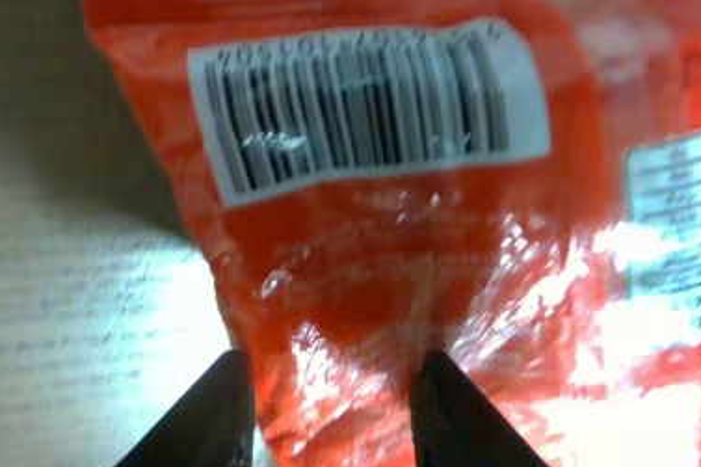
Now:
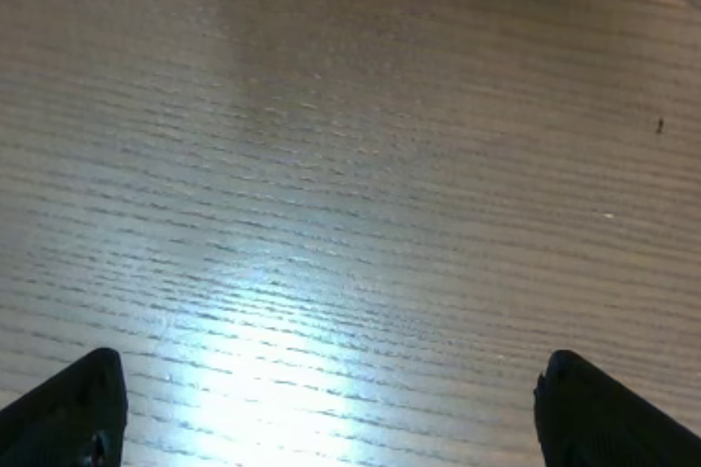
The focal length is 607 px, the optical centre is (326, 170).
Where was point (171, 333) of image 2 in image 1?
out of view
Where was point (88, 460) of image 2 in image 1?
on the gripper
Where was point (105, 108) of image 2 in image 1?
out of view
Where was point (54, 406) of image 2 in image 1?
on the gripper
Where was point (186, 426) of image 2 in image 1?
out of view
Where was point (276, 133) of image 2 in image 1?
out of view
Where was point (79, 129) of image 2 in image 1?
out of view
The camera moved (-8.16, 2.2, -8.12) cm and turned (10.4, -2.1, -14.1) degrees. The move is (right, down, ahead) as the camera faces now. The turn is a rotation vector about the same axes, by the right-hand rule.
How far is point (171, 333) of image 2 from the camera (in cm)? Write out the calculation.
Match in image 1: out of view, so can't triangulate
Estimated depth ≈ 19.5 cm
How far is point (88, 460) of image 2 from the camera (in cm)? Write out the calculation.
Match in image 1: it moves with the camera, so can't triangulate
Estimated depth ≈ 8.4 cm
